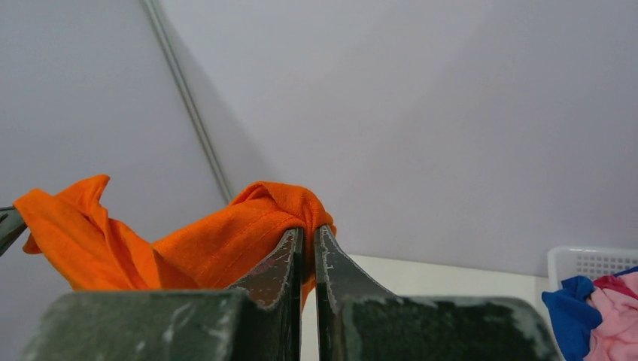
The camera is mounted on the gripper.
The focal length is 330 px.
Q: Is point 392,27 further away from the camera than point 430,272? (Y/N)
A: N.
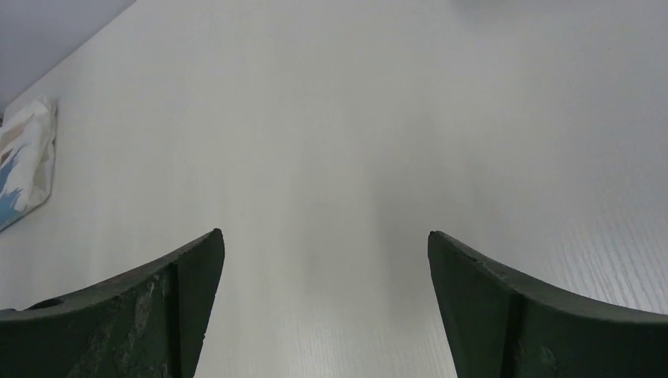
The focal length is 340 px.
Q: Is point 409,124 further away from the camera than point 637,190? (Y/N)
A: Y.
